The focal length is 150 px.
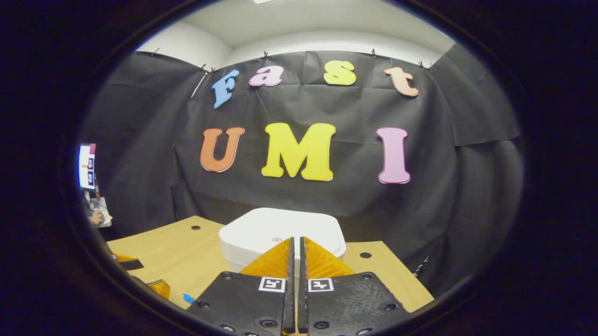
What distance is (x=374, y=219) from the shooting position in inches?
24.29

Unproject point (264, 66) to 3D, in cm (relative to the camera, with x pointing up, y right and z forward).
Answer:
(87.0, -25.6, 76.8)

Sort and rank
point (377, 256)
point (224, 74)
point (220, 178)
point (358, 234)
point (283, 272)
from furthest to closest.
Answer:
point (224, 74), point (220, 178), point (358, 234), point (377, 256), point (283, 272)

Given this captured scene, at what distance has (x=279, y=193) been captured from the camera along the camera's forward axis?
28.06 inches

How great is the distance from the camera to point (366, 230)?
2.082 ft

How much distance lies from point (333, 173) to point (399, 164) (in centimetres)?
31.2

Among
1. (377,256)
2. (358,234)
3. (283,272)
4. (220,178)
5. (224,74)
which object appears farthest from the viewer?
(224,74)

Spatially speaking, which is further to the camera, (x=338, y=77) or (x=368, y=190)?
(x=338, y=77)

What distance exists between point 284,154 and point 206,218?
2.275ft

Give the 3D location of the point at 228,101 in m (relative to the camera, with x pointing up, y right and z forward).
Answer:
(0.544, -0.473, 0.787)

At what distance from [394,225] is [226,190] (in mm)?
903

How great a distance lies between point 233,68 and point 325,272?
4.524 ft

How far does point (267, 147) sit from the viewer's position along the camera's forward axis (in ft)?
2.381

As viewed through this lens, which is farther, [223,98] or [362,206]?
[223,98]

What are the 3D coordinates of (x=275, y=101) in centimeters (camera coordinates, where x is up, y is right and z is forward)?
(45.3, -13.8, 73.2)

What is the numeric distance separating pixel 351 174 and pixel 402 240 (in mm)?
507

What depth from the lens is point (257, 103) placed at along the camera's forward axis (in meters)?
0.753

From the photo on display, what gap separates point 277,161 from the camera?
2.343 ft

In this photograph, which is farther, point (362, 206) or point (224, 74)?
point (224, 74)

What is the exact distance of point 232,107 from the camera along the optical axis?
77.7 centimetres

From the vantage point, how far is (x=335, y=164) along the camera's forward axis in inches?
25.76

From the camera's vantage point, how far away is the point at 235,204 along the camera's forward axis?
73.9 cm

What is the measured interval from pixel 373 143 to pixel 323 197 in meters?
0.366
